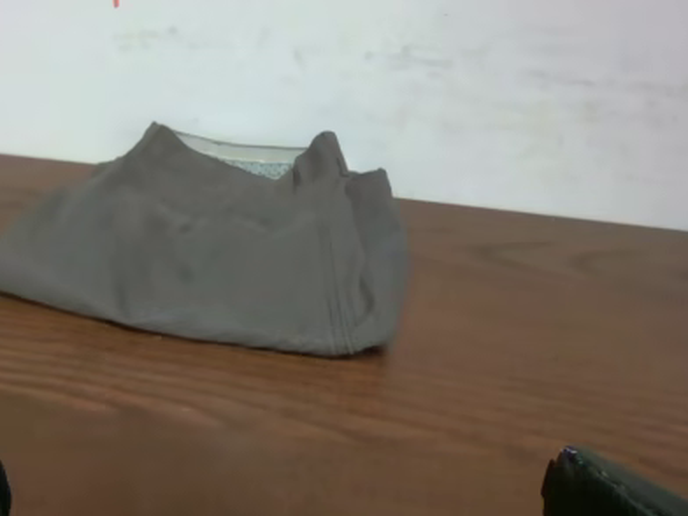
> Does the white wall at <415, 67> appear deeper in the image than the spot at <659, 416>?
yep
> Is the spot at <308, 458> farther from the camera than the spot at <444, 243>, or is it the other way around?
It's the spot at <444, 243>.
> The spot at <457, 48> — depth?
That's 0.544 metres.
> Can you measure the spot at <104, 218> to the white wall at <415, 67>?
approx 0.318 metres
> How far is the spot at <671, 234> from me, looking through this camera?
It's roughly 0.639 metres from the lens.
> What's the camera's distance to the spot at <104, 218>?
Its depth is about 0.411 metres.
> What's the depth to the spot at <506, 58>?
Somewhere near 0.550 metres.
> Now find how far the spot at <671, 234> is from the spot at <444, 243>.
Close to 0.265 metres.
